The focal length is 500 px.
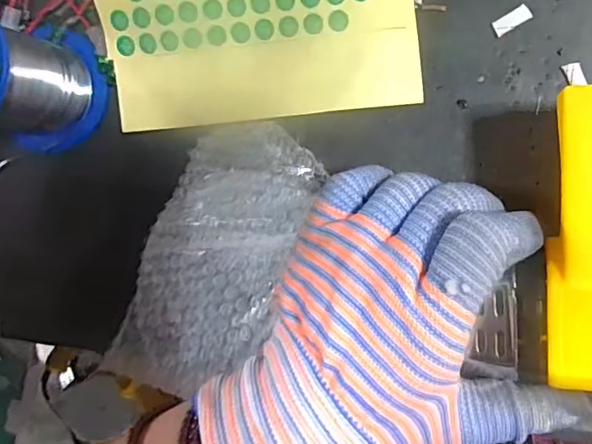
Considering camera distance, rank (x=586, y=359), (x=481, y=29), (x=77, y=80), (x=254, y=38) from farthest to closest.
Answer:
(x=77, y=80) → (x=254, y=38) → (x=481, y=29) → (x=586, y=359)

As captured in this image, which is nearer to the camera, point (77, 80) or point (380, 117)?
point (380, 117)

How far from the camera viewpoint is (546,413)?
0.181 m

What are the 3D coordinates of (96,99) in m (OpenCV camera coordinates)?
(-0.103, -0.067, 0.290)

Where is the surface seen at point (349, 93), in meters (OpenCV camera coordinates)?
(0.026, -0.061, 0.233)

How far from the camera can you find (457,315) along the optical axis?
16.2 centimetres

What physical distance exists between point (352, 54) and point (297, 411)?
15.4 centimetres

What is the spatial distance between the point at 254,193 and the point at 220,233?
2.5 centimetres

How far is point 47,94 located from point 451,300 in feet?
0.712

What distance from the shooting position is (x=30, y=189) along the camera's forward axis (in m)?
0.300

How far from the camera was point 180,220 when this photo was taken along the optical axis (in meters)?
0.260

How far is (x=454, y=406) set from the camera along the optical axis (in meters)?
0.182

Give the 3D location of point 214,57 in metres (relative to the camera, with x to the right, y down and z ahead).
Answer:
(-0.039, -0.082, 0.257)

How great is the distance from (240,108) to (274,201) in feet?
0.178

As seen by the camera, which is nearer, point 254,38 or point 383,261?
point 383,261

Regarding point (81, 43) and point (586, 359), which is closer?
point (586, 359)

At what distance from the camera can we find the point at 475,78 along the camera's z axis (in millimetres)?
220

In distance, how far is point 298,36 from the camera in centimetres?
24.0

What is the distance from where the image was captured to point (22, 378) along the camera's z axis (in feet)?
4.455

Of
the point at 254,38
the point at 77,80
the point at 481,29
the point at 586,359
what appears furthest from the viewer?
the point at 77,80

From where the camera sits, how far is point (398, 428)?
18.0 cm

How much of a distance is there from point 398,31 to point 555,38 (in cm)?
7.3

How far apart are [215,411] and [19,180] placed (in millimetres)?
174
